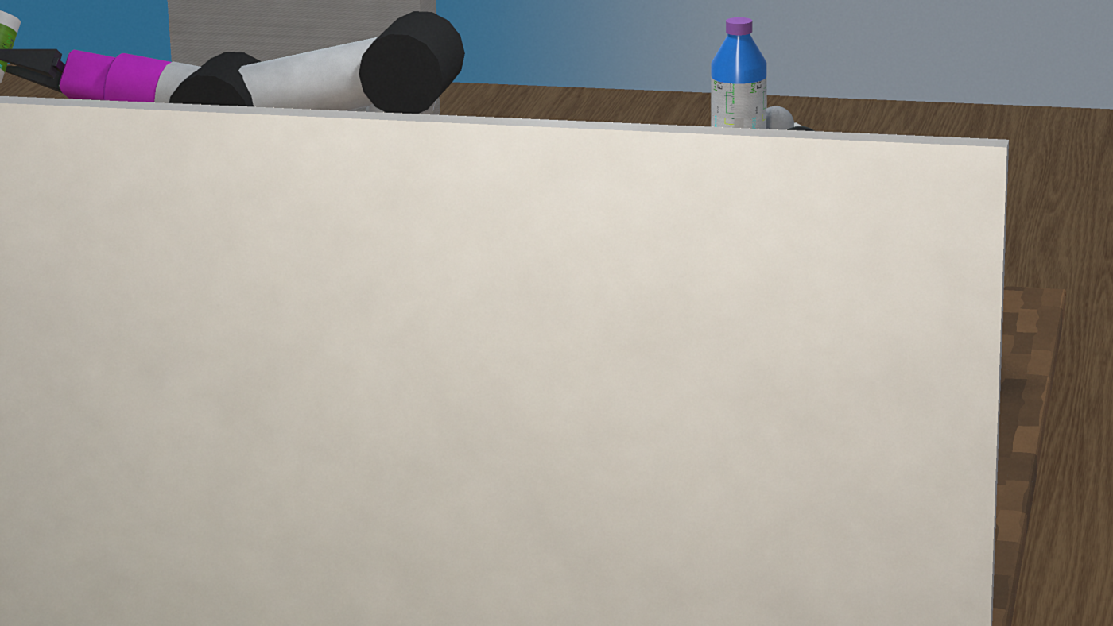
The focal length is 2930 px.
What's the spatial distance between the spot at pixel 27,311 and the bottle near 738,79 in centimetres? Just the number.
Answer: 111
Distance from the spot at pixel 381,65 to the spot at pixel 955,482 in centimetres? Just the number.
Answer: 126
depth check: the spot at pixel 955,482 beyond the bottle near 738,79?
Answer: No.
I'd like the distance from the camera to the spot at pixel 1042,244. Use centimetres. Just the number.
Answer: 634
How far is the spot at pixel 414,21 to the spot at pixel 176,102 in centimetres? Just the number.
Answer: 29
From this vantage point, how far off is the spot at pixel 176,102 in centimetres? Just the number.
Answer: 340
